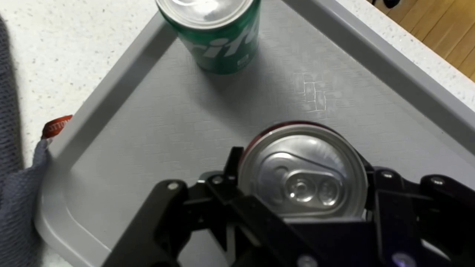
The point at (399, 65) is 16 millimetres above the work surface.
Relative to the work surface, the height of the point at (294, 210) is 113 millimetres.
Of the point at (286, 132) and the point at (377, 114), the point at (286, 132) is higher.
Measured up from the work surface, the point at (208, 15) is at 106 millimetres.
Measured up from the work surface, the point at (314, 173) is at 113 millimetres.
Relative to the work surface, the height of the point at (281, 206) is 112 millimetres.
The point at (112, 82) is 21 millimetres above the work surface.
